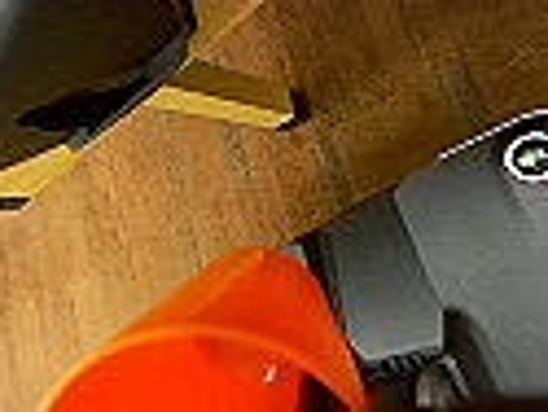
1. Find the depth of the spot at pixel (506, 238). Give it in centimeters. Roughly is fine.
49 centimeters
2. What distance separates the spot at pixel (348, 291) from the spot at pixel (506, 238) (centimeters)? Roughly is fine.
26 centimeters
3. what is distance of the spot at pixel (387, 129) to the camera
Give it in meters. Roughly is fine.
0.88 meters
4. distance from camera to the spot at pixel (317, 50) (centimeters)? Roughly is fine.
100 centimeters
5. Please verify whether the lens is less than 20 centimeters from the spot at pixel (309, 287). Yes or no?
yes
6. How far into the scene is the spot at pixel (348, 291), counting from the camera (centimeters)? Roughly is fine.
67 centimeters
